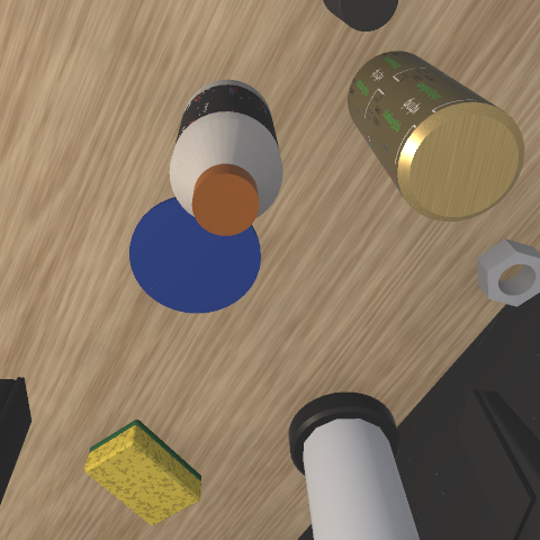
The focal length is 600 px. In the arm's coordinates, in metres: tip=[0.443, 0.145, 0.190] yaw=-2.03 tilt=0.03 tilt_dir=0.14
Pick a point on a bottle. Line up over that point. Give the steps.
Bottle: at (226, 158)
Going straight down, the gripper lands at: (240, 193)
Error right in the picture ~ -0.007 m
Error up in the picture ~ 0.009 m
Picture right, in the arm's axes = (cos(yaw), sin(yaw)) = (cos(-2.03), sin(-2.03)) = (-0.443, -0.896)
Picture up, in the arm's axes = (-sin(yaw), cos(yaw)) = (0.896, -0.443)
Move = error right * picture right + error up * picture up = -0.007 * (-0.443, -0.896) + 0.009 * (0.896, -0.443) = (0.011, 0.002) m
Goal = tip + move = (0.443, 0.145) + (0.011, 0.002) = (0.454, 0.147) m
Length of the move = sqrt(0.011**2 + 0.002**2) = 0.011 m
Lined up before the move (within 0.02 m)? 0.011 < 0.02, so yes
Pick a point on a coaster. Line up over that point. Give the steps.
Coaster: at (191, 261)
Going straight down, the gripper lands at: (240, 193)
Error right in the picture ~ -0.027 m
Error up in the picture ~ -0.103 m
Picture right, in the arm's axes = (cos(yaw), sin(yaw)) = (cos(-2.03), sin(-2.03)) = (-0.443, -0.896)
Picture up, in the arm's axes = (-sin(yaw), cos(yaw)) = (0.896, -0.443)
Move = error right * picture right + error up * picture up = -0.027 * (-0.443, -0.896) + (-0.103) * (0.896, -0.443) = (-0.080, 0.070) m
Goal = tip + move = (0.443, 0.145) + (-0.080, 0.070) = (0.363, 0.215) m
Length of the move = sqrt((-0.080)**2 + 0.070**2) = 0.106 m
Lined up before the move (within 0.02 m)? 0.106 >= 0.02, so no
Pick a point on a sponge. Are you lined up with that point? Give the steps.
Sponge: at (144, 473)
Going straight down, the gripper lands at: (240, 193)
Error right in the picture ~ -0.063 m
Error up in the picture ~ -0.290 m
Picture right, in the arm's axes = (cos(yaw), sin(yaw)) = (cos(-2.03), sin(-2.03)) = (-0.443, -0.896)
Picture up, in the arm's axes = (-sin(yaw), cos(yaw)) = (0.896, -0.443)
Move = error right * picture right + error up * picture up = -0.063 * (-0.443, -0.896) + (-0.290) * (0.896, -0.443) = (-0.232, 0.185) m
Goal = tip + move = (0.443, 0.145) + (-0.232, 0.185) = (0.211, 0.330) m
Length of the move = sqrt((-0.232)**2 + 0.185**2) = 0.297 m
Lined up (within 0.02 m)? 0.297 >= 0.02, so no
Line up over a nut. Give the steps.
Nut: at (516, 284)
Going straight down, the gripper lands at: (240, 193)
Error right in the picture ~ 0.202 m
Error up in the picture ~ -0.109 m
Picture right, in the arm's axes = (cos(yaw), sin(yaw)) = (cos(-2.03), sin(-2.03)) = (-0.443, -0.896)
Picture up, in the arm's axes = (-sin(yaw), cos(yaw)) = (0.896, -0.443)
Move = error right * picture right + error up * picture up = 0.202 * (-0.443, -0.896) + (-0.109) * (0.896, -0.443) = (-0.187, -0.133) m
Goal = tip + move = (0.443, 0.145) + (-0.187, -0.133) = (0.256, 0.012) m
Length of the move = sqrt((-0.187)**2 + (-0.133)**2) = 0.229 m
Lined up before the move (within 0.02 m)? 0.229 >= 0.02, so no
